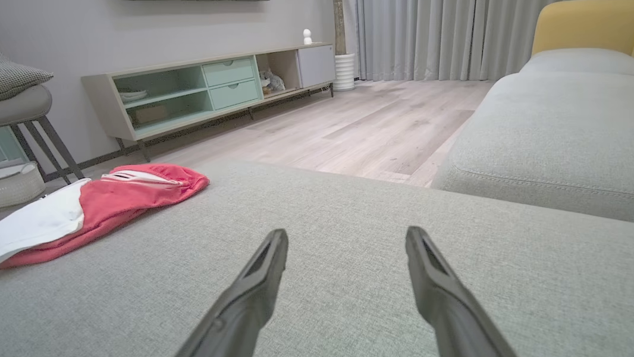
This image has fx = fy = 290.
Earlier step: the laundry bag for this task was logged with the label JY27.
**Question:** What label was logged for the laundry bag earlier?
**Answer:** The laundry bag was logged with the label JY27.

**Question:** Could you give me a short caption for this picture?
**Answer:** A gripper reaches over a grey upholstered surface where a red and white piece of fabric lies.

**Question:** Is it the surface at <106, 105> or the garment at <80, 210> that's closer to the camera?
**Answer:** The garment at <80, 210>

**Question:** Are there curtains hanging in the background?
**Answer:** Yes, grey curtains hang at the back of the room.

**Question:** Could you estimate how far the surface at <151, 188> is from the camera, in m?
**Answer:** 0.40 m

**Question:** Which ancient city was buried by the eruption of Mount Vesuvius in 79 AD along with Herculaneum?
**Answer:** Pompeii was buried along with Herculaneum in that eruption.

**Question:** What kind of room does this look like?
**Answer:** It looks like a living room with a wooden-looking floor and grey upholstered seating.

